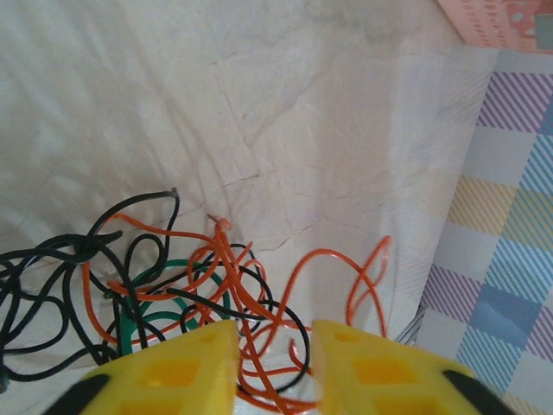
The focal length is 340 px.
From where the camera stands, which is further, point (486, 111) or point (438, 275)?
point (438, 275)

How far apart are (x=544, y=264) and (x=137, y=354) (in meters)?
0.662

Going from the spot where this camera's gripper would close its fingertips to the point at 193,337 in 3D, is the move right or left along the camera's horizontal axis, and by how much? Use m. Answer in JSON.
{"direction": "left", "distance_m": 0.019}

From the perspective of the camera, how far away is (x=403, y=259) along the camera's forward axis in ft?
1.404

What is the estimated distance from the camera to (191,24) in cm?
11.9

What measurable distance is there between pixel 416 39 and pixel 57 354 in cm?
30.0

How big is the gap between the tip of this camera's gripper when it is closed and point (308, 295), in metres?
0.166

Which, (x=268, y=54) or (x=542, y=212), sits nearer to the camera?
(x=268, y=54)

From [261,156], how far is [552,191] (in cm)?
56.6

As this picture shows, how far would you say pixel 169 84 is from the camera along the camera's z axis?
120mm

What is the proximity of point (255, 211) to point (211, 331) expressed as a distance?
100mm

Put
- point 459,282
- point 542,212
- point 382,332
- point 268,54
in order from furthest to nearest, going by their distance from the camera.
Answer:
point 459,282 → point 542,212 → point 382,332 → point 268,54

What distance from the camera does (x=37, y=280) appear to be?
10.6cm

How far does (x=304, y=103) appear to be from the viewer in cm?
18.1

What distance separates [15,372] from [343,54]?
0.207 meters

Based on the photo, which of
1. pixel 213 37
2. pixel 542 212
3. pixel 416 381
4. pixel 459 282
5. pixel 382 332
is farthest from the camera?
pixel 459 282

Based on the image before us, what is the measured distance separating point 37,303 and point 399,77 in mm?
265

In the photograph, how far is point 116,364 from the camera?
0.068 meters

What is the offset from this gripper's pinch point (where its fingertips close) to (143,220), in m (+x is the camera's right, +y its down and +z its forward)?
(-0.050, -0.031, 0.036)

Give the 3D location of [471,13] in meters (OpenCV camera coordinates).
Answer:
(0.159, -0.155, 0.266)

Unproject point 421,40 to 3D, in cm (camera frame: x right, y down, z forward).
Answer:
(12.0, -13.5, 26.9)

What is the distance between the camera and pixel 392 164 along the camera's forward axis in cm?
30.3

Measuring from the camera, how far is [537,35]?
0.255 m

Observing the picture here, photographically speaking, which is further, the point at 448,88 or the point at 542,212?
the point at 542,212

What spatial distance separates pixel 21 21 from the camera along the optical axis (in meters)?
0.085

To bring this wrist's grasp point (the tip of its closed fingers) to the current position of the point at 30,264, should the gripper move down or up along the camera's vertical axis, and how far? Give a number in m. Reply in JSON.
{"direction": "up", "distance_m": 0.018}

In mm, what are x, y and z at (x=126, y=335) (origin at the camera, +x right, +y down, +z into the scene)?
(-53, 46, 124)
